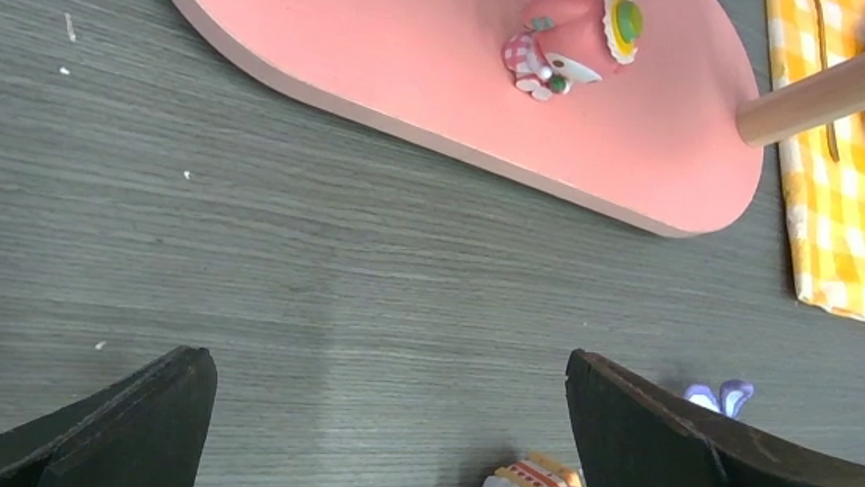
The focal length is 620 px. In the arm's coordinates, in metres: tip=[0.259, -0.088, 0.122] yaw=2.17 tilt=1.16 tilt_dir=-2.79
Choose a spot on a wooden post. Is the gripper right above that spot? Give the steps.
Wooden post: pixel (864, 82)
Where the gripper would land: (254, 382)
Error right in the picture ~ 0.297 m
Error up in the picture ~ 0.163 m
Picture right, in the arm's axes = (cos(yaw), sin(yaw)) = (cos(2.17), sin(2.17)) = (-0.564, 0.826)
Picture up, in the arm's axes = (-sin(yaw), cos(yaw)) = (-0.826, -0.564)
Move = error right * picture right + error up * picture up = 0.297 * (-0.564, 0.826) + 0.163 * (-0.826, -0.564) = (-0.302, 0.153) m
Target = tip + move = (0.259, -0.088) + (-0.302, 0.153) = (-0.043, 0.065) m
Length of the move = sqrt((-0.302)**2 + 0.153**2) = 0.339 m
Lined up (within 0.02 m)? 0.339 >= 0.02, so no
